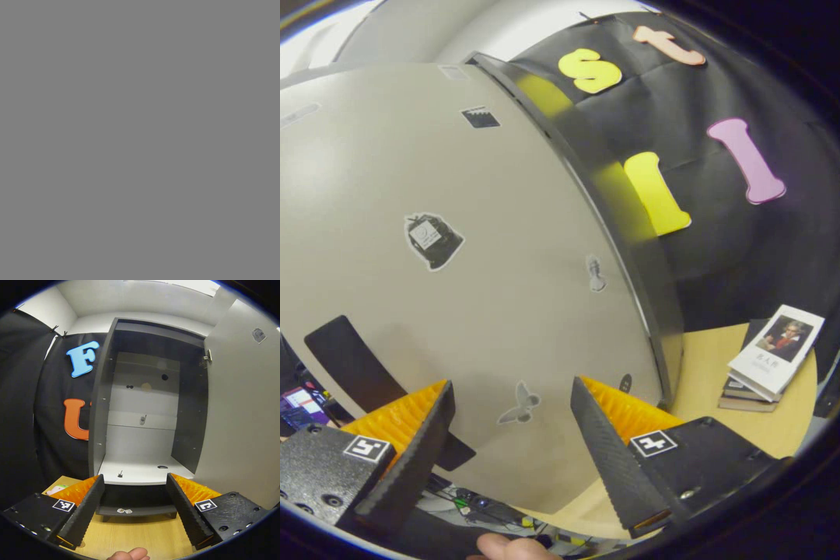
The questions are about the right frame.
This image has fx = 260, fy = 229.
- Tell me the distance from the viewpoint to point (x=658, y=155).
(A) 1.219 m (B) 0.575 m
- B
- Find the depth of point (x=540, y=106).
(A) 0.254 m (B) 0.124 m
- A
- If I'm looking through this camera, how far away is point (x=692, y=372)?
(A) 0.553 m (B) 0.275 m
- A
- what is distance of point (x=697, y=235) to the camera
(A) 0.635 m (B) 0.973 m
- A
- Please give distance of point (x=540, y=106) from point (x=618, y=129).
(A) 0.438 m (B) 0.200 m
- A
